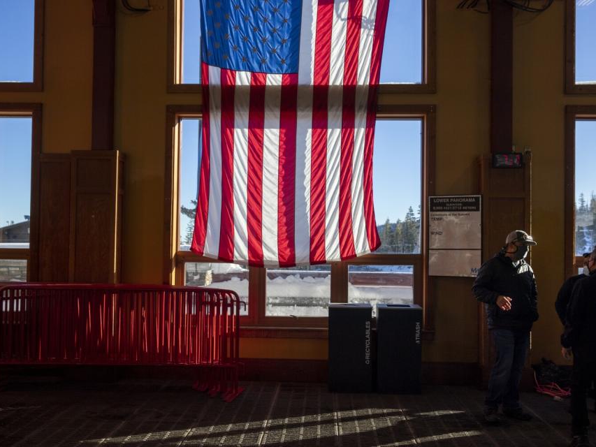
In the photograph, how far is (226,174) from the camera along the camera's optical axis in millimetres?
7376

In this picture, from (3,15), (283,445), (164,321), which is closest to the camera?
(283,445)

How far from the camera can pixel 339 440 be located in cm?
515

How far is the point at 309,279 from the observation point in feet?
24.8

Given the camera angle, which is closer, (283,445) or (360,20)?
(283,445)

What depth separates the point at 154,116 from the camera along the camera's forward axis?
24.9ft

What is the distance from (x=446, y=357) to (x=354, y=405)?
64.7 inches

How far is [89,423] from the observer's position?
548 centimetres

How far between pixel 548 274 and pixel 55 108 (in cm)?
673

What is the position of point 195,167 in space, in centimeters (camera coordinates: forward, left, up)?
(774, 138, 76)

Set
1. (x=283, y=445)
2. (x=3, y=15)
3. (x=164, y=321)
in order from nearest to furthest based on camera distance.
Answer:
1. (x=283, y=445)
2. (x=164, y=321)
3. (x=3, y=15)

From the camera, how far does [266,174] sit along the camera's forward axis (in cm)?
736

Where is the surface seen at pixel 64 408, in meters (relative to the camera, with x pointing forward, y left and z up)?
(5.99, 2.43, -1.92)

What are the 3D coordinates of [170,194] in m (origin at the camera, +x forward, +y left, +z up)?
(7.52, 1.67, 0.38)

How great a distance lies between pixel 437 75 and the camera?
24.4 feet

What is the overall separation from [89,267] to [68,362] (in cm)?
127

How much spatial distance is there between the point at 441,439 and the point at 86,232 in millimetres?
4860

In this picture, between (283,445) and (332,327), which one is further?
(332,327)

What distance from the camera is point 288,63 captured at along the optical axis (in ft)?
24.2

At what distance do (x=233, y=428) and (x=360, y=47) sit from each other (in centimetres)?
482

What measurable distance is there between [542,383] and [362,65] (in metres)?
4.52

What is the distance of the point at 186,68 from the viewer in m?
7.76

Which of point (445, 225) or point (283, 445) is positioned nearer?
point (283, 445)
